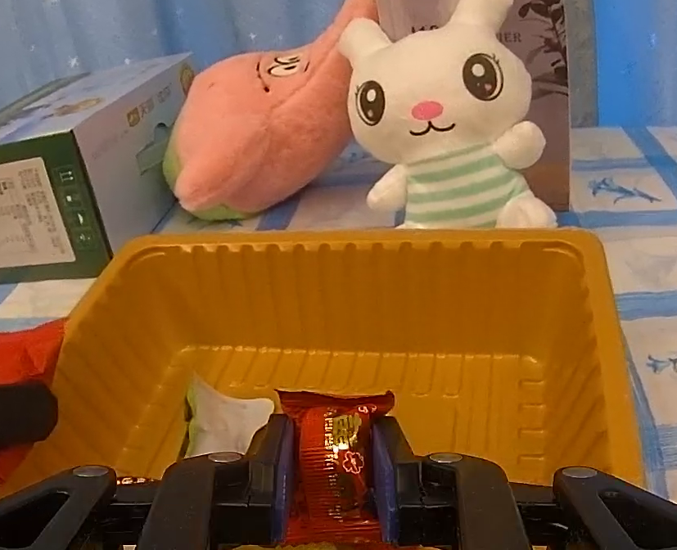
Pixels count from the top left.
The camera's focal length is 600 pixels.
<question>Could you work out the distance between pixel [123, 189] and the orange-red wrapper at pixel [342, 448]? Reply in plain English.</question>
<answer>Best guess: 42.0cm.</answer>
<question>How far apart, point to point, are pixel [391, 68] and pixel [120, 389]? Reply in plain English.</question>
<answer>About 25.9cm.</answer>
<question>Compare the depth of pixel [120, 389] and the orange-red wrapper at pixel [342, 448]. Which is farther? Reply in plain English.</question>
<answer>Pixel [120, 389] is deeper.</answer>
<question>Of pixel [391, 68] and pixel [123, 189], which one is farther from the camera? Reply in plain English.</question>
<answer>The farther one is pixel [123, 189].</answer>
